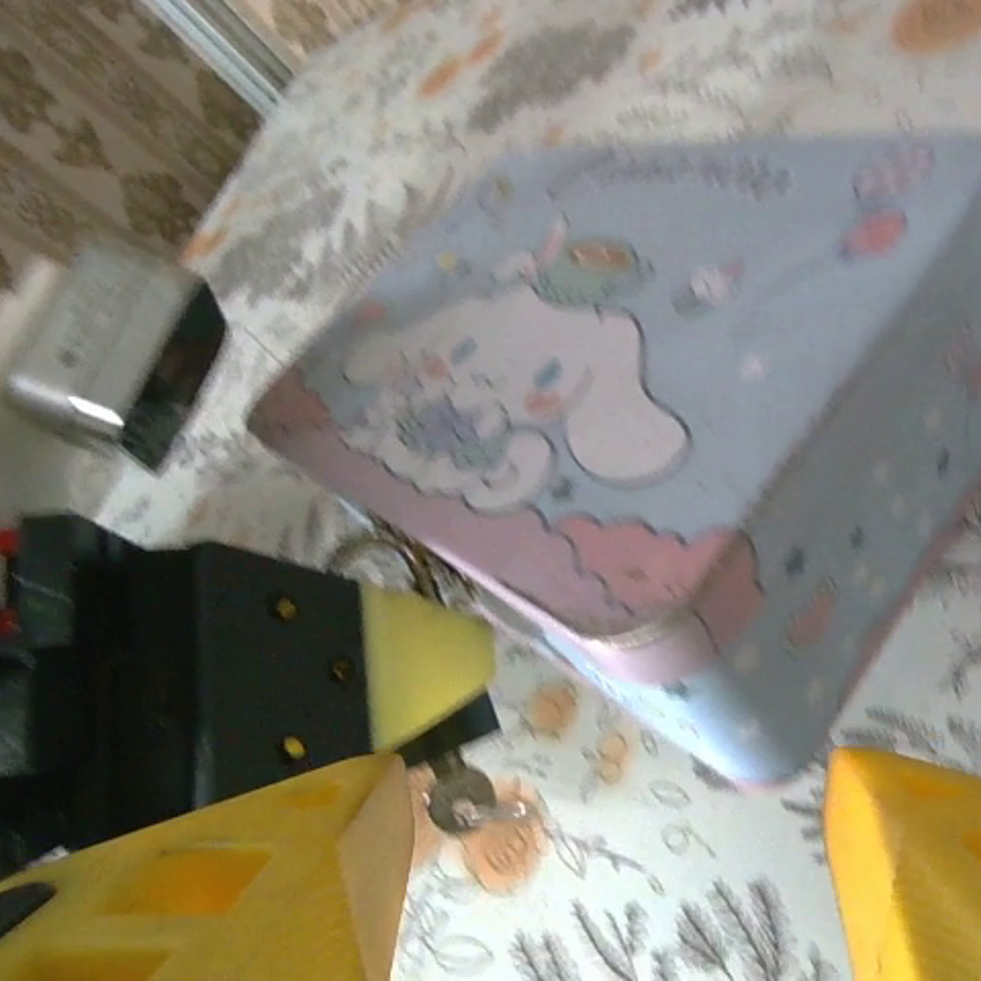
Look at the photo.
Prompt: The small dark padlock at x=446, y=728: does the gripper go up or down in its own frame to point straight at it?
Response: Go down.

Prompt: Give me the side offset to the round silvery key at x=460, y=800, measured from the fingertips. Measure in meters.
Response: 0.036 m left, approximately.

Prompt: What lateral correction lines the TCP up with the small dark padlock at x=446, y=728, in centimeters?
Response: 3.8 cm left or so.

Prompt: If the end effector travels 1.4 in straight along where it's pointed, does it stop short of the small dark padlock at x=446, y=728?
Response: yes

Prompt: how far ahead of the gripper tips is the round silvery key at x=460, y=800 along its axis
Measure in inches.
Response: 2.8 in in the pointing direction.

